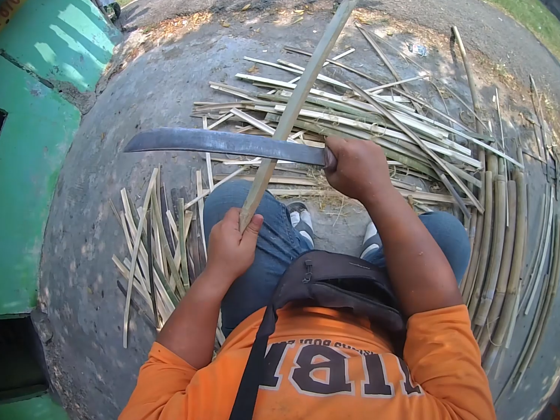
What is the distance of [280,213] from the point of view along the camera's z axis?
453 millimetres

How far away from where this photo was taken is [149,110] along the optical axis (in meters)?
1.001

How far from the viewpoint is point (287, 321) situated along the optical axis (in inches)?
12.71

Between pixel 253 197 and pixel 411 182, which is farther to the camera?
pixel 411 182

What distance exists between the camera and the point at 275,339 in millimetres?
290

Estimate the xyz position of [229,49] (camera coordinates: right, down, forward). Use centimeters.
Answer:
(-28.7, -91.1, 105.3)

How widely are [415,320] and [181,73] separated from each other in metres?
1.443

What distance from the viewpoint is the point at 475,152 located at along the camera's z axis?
724 millimetres

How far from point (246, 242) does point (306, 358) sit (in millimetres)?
193

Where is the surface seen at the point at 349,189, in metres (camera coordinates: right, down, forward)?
(0.104, -0.032, 0.336)

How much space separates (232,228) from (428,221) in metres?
0.351

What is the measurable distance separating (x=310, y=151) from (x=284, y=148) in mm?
42

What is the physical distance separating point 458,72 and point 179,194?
5.149 feet

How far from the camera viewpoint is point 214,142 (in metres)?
0.286

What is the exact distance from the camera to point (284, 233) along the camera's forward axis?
44.3cm

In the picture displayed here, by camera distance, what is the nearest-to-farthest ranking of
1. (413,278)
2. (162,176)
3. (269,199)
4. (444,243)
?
1. (413,278)
2. (444,243)
3. (269,199)
4. (162,176)

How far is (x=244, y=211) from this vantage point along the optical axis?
1.194ft

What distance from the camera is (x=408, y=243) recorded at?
0.289 m

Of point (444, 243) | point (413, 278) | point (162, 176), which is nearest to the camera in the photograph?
point (413, 278)

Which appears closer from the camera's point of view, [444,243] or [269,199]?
[444,243]

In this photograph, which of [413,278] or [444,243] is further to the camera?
[444,243]

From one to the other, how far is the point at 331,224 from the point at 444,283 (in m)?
0.528

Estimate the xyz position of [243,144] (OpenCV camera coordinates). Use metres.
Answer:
(-0.050, -0.088, 0.300)
